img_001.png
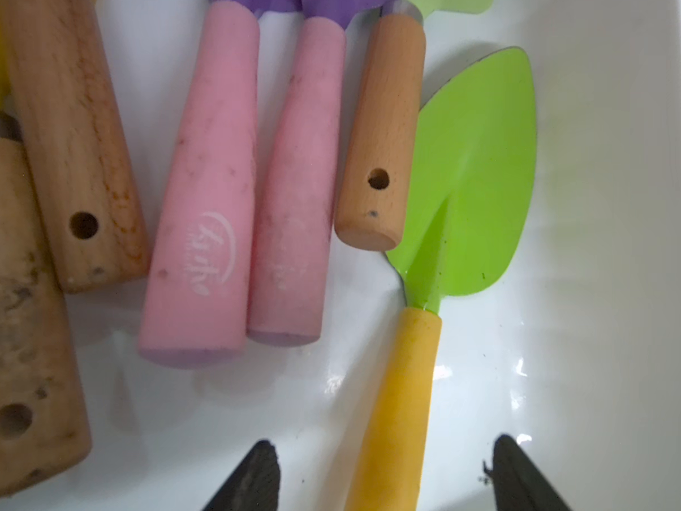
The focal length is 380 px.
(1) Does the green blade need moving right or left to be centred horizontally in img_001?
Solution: left
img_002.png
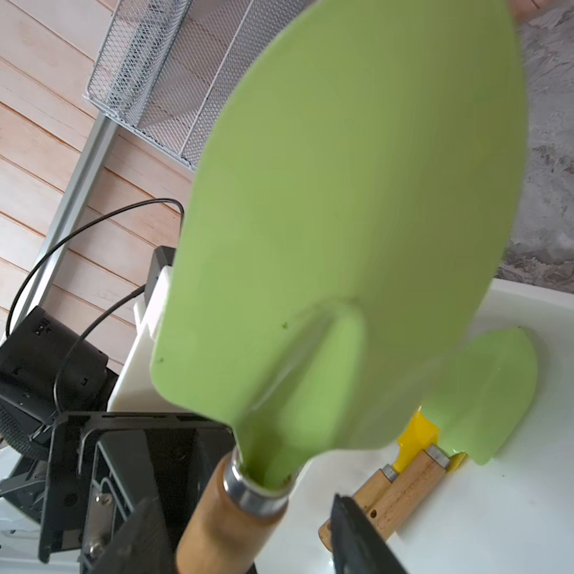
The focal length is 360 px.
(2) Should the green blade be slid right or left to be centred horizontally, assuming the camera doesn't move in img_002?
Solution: left
